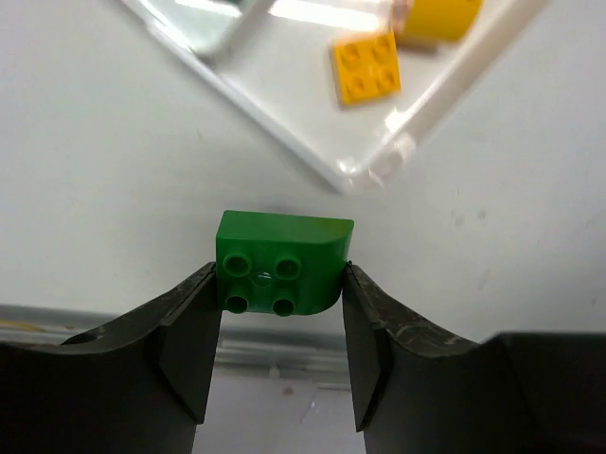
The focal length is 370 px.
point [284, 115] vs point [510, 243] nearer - Point [284, 115]
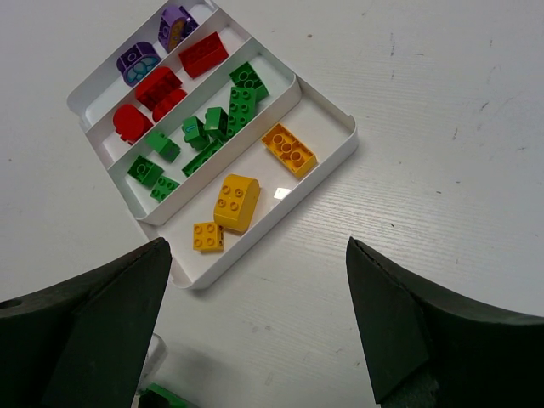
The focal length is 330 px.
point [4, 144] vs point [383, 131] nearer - Point [383, 131]
